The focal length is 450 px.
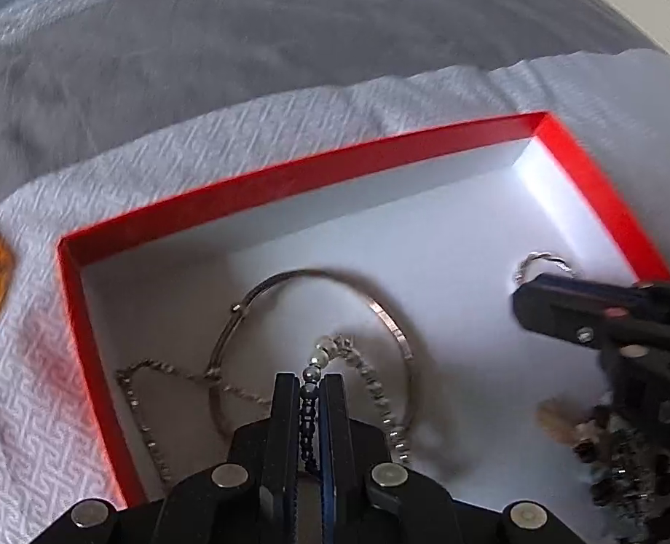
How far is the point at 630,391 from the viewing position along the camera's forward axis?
0.286ft

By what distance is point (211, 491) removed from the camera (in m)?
0.07

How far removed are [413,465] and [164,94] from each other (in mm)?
194

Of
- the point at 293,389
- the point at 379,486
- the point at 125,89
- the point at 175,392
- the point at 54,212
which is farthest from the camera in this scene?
the point at 125,89

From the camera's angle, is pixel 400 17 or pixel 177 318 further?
pixel 400 17

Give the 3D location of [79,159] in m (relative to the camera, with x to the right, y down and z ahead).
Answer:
(-0.110, -0.049, 0.168)

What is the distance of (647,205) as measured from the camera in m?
0.23

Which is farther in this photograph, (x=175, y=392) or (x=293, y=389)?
(x=175, y=392)

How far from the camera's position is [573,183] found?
0.18m

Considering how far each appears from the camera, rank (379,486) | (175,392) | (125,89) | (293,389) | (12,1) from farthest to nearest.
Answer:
1. (12,1)
2. (125,89)
3. (175,392)
4. (293,389)
5. (379,486)

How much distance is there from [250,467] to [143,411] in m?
0.06

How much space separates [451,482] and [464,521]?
0.239 ft

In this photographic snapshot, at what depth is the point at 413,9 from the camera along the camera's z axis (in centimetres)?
28.4

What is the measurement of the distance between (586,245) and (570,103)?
0.14 metres

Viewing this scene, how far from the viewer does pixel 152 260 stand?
0.13 metres

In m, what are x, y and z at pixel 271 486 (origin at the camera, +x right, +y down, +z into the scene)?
(-0.011, 0.038, 0.072)

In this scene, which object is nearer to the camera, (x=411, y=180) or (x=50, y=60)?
(x=411, y=180)

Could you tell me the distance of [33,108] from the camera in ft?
0.59

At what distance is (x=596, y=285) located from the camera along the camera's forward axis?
0.474 feet

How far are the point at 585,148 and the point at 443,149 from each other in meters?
0.14

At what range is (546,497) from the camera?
0.447 feet

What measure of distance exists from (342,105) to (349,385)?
13.4 cm

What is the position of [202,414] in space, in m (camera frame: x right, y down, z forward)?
(-0.040, 0.044, 0.129)
